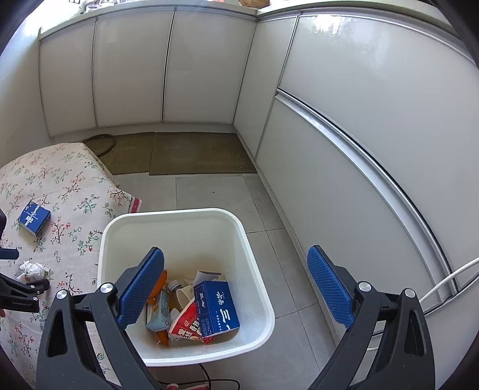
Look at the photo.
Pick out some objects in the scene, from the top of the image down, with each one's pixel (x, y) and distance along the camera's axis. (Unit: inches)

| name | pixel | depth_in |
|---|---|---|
| brown floor mat | [173, 153] | 33.1 |
| brown floor mat | [131, 153] | 30.8 |
| white plastic bin | [190, 241] | 12.6 |
| white paper cup | [184, 295] | 13.9 |
| blue cardboard box | [217, 313] | 11.2 |
| light blue packet | [158, 319] | 11.7 |
| red snack packet | [186, 325] | 11.5 |
| orange plastic object | [163, 335] | 12.1 |

